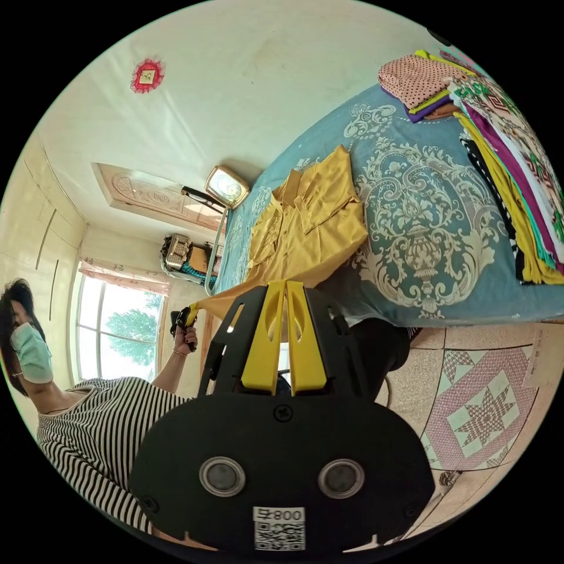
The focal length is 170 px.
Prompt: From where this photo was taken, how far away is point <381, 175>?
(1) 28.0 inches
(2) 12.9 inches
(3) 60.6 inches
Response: 2

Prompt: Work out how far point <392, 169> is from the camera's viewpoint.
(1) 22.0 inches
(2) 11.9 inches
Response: 2

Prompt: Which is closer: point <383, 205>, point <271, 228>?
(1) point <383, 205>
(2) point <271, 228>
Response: 1

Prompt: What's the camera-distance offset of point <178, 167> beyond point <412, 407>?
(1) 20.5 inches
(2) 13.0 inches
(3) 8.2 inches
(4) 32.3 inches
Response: 1

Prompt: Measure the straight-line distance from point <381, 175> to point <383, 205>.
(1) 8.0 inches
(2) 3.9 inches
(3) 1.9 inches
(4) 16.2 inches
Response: 2

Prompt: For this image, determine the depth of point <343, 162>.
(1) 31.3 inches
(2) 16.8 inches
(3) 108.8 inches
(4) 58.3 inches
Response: 2

